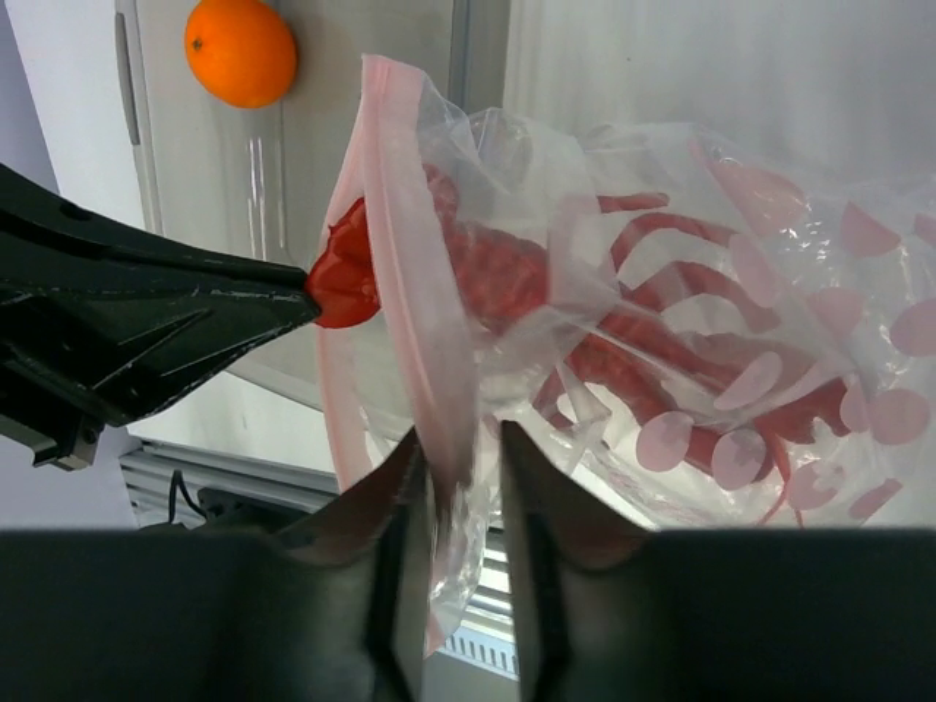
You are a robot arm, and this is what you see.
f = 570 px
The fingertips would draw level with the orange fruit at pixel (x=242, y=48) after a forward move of 34.3 cm.
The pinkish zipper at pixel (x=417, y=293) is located 3.9 cm from the end effector's fingertips.
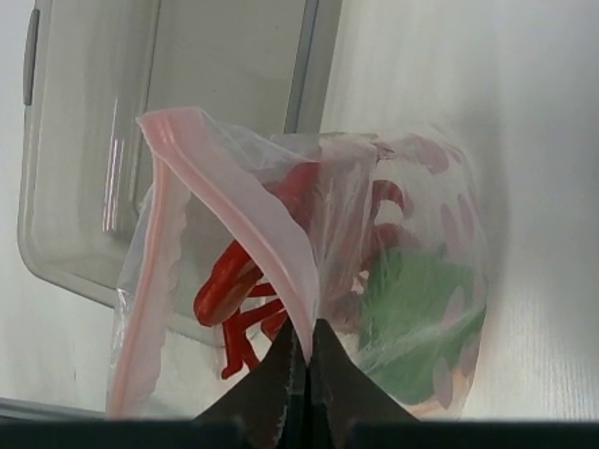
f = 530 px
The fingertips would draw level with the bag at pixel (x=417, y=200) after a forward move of 21.3 cm.
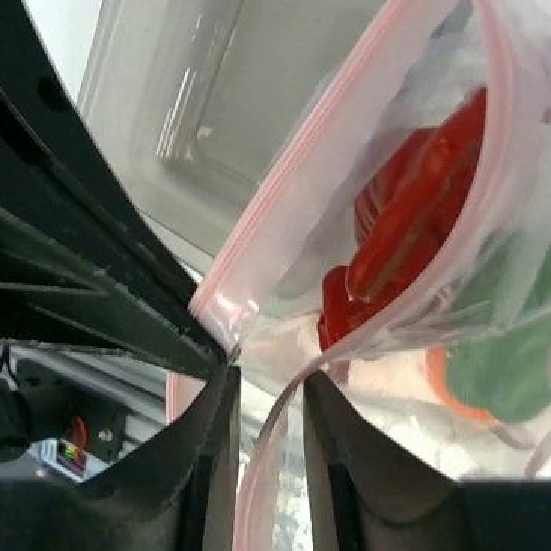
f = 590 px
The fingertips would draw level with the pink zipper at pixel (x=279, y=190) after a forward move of 3.7 cm.
